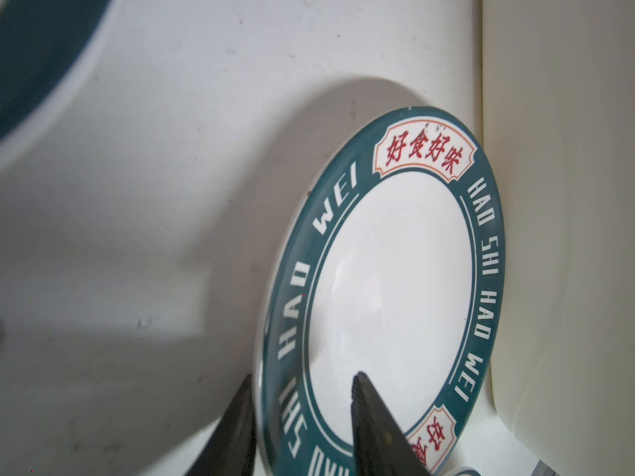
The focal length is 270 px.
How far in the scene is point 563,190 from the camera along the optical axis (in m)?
0.151

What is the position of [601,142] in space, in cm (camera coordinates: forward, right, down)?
(13.0, 13.2, -4.2)

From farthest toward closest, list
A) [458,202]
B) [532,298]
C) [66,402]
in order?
[532,298], [458,202], [66,402]

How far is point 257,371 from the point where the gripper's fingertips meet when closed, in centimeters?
2.7

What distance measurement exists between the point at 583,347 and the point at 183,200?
22.3 centimetres

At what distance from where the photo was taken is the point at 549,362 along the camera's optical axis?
0.186 m

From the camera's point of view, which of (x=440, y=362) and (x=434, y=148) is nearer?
(x=434, y=148)

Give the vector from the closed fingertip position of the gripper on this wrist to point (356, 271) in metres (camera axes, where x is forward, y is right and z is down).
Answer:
(0.020, 0.021, -0.036)

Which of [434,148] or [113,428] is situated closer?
[113,428]

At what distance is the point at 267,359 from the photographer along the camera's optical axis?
0.077 meters

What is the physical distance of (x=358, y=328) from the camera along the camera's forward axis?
119mm

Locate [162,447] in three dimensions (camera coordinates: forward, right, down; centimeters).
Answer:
(8.3, -4.9, 6.1)

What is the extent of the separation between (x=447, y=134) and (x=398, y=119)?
0.036 metres

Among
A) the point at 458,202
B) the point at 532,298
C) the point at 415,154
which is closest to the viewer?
the point at 415,154

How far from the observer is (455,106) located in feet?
0.522

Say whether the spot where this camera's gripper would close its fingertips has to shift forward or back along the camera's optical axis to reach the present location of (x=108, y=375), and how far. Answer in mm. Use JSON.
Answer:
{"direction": "back", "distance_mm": 23}

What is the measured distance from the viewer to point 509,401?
8.55 inches

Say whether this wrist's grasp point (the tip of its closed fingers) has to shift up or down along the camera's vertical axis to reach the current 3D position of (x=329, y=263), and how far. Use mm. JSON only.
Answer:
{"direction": "up", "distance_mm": 40}

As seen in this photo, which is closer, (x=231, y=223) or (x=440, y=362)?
(x=231, y=223)

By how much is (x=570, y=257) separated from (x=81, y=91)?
0.224 meters

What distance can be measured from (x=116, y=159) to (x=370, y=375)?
12.4 cm

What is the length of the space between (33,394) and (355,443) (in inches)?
3.50

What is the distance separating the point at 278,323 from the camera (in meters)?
0.079

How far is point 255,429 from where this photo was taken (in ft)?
0.272

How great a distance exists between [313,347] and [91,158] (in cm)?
8.8

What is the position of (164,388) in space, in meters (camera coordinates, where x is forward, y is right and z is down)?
(0.081, -0.047, 0.043)

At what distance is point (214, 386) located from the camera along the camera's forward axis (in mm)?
91
